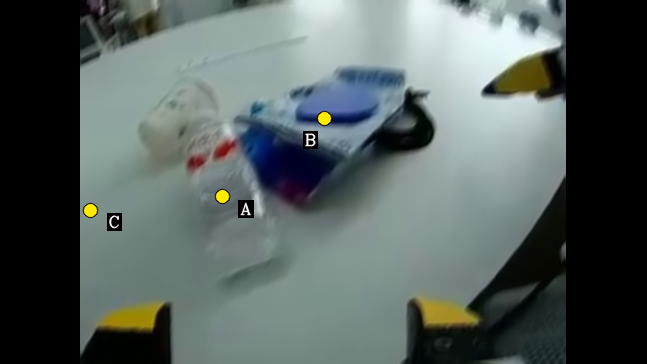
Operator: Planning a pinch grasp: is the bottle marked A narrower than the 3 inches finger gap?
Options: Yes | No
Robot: Yes
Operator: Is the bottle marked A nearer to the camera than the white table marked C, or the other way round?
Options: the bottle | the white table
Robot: the bottle
